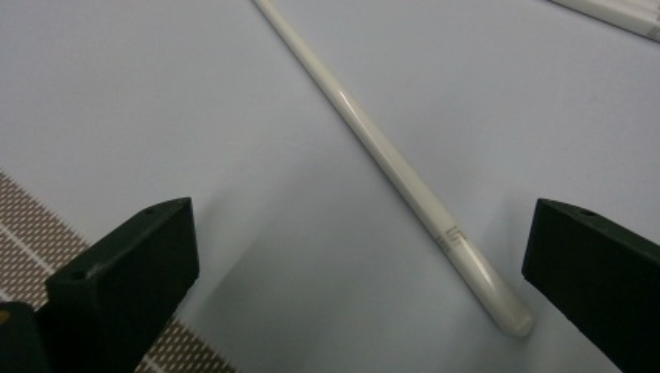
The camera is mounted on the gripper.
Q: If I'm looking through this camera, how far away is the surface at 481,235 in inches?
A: Roughly 4.2 in
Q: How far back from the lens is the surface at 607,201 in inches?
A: Roughly 4.3 in
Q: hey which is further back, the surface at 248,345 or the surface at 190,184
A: The surface at 190,184
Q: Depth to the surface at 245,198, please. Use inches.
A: Roughly 4.6 in
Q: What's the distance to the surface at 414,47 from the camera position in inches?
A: Roughly 5.6 in
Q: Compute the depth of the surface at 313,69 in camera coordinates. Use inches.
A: Roughly 5.5 in
